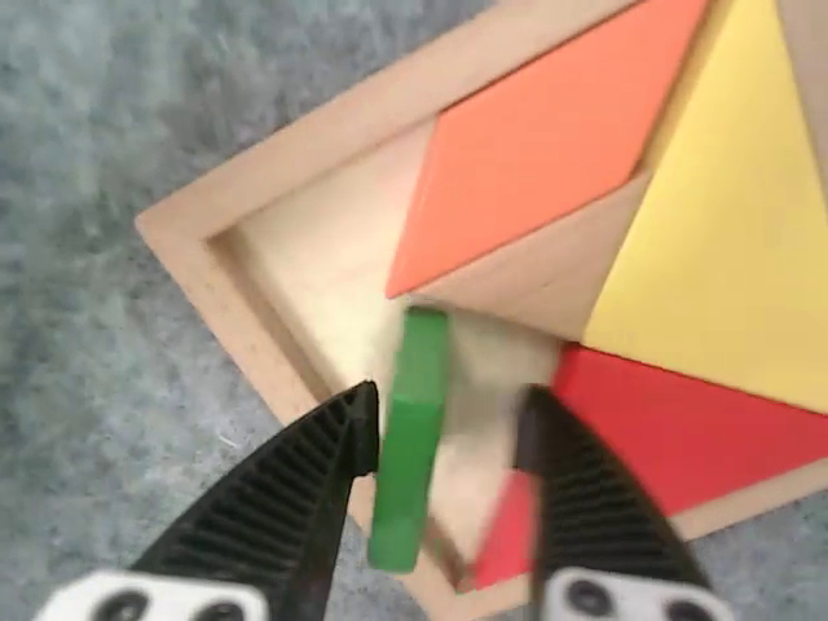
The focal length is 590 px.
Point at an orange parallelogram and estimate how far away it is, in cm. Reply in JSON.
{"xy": [542, 144], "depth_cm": 10.4}
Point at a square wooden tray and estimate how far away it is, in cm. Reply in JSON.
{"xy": [193, 246], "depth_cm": 11.6}
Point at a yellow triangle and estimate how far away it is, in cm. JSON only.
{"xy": [725, 232], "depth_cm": 10.7}
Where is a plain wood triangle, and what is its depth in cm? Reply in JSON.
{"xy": [542, 278], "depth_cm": 11.3}
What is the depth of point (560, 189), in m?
0.11
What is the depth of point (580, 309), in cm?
11.5
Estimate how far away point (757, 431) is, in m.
0.12
